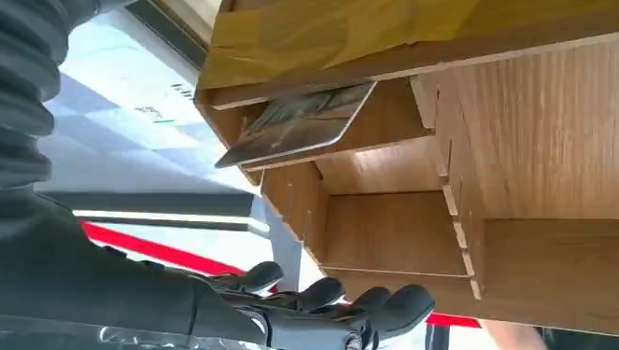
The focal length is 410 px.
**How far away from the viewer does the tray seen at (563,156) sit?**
I'd say 19.1 centimeters.

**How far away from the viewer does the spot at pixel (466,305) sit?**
I'd say 23.0 centimeters.

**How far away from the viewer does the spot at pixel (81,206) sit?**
I'd say 393.2 centimeters.

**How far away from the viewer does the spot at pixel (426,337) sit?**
I'd say 299.6 centimeters.

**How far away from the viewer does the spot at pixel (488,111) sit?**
I'd say 18.8 centimeters.

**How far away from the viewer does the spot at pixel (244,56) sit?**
I'd say 18.1 centimeters.

